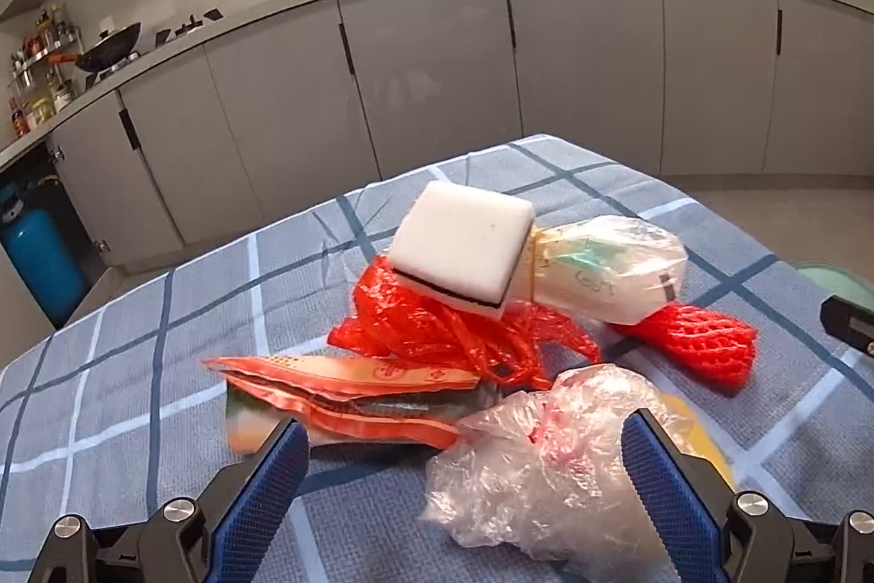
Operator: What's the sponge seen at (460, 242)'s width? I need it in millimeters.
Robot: 59 millimeters
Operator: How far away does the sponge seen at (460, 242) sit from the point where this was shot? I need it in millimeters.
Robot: 199 millimeters
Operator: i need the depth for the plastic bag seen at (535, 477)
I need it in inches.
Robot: 5.2 inches
